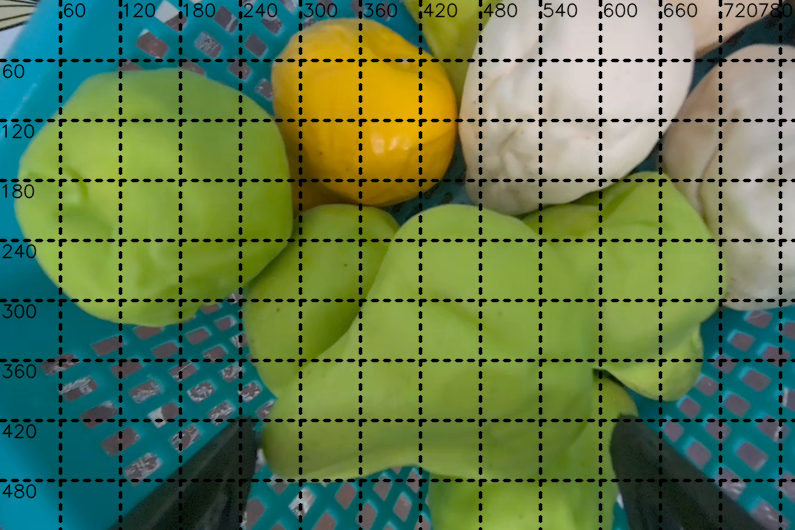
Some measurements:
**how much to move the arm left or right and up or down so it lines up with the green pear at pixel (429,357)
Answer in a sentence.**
0.1 cm left and 2.9 cm up should do it.

